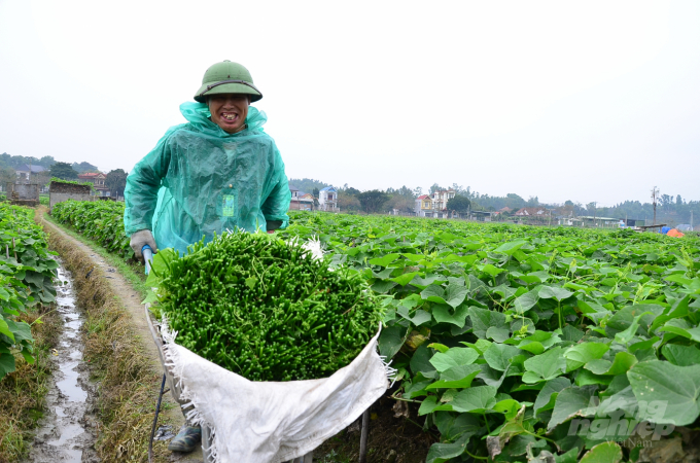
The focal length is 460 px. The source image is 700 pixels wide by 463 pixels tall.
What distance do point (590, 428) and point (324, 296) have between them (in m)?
0.86

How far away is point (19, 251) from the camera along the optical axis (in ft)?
17.7

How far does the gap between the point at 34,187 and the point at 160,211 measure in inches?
1329

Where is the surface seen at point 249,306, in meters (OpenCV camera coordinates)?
(-0.33, 0.24, 1.50)

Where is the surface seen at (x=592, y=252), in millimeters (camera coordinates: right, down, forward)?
(2549, 222, 4879)

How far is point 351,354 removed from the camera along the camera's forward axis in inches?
59.9

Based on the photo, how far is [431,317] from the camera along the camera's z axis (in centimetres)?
213

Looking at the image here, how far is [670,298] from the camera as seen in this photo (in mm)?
1776

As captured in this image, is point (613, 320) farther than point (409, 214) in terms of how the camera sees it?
No

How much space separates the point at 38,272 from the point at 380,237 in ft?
13.4

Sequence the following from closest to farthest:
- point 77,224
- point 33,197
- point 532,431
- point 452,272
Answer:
point 532,431 → point 452,272 → point 77,224 → point 33,197

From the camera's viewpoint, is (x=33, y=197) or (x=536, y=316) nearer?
(x=536, y=316)

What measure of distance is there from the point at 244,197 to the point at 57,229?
627 inches

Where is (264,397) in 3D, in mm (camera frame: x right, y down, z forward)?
(-247, 478, 1334)

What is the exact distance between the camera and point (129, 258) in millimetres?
9203

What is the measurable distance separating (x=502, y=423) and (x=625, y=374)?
0.46 metres

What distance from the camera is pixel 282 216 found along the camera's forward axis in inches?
123

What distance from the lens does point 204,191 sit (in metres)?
2.60

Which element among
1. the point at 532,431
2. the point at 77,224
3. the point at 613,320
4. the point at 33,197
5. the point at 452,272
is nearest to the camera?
the point at 532,431

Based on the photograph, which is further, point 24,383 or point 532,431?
point 24,383

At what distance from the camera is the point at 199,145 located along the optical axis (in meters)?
2.56

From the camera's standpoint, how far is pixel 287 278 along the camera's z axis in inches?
62.1

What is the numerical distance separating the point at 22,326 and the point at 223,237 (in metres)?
2.18
